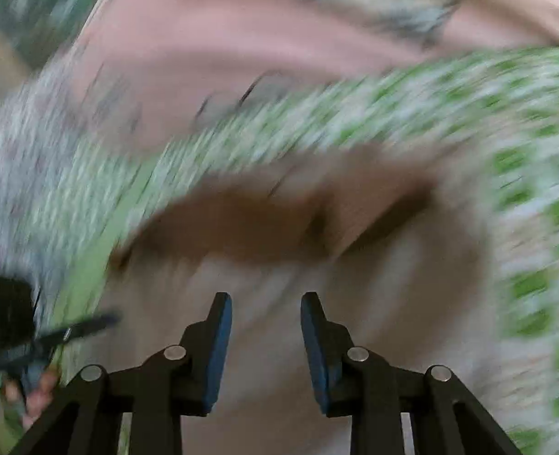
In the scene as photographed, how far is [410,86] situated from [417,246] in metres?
0.197

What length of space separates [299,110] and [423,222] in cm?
23.3

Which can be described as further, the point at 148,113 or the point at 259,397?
the point at 148,113

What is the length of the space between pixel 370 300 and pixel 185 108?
457 millimetres

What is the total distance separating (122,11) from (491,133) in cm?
55.3

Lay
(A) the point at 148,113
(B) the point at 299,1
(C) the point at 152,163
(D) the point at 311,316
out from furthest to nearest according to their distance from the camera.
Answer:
(C) the point at 152,163 > (A) the point at 148,113 > (B) the point at 299,1 > (D) the point at 311,316

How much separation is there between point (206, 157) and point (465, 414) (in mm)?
451

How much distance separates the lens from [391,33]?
0.264m

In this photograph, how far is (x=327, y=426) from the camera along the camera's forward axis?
13.0 centimetres

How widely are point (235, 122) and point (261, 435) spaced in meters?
0.411

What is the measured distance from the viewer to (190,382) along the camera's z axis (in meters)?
0.070

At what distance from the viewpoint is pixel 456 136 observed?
0.195 m

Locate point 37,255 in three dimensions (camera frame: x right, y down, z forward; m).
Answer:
(-0.626, 0.073, 0.529)

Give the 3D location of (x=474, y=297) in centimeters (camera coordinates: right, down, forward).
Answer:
(10.7, 3.8, 12.4)

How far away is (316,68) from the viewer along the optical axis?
1.094 ft

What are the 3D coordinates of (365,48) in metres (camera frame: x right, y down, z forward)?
(0.112, -0.224, 0.293)

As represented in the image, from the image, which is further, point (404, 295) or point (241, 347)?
point (241, 347)

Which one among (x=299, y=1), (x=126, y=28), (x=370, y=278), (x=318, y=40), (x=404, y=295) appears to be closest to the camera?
(x=404, y=295)

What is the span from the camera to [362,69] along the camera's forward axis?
0.308m

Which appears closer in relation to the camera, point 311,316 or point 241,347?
point 311,316

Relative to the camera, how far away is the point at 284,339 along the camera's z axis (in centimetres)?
18.6

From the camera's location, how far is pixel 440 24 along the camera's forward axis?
225 mm

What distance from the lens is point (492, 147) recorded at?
6.45 inches
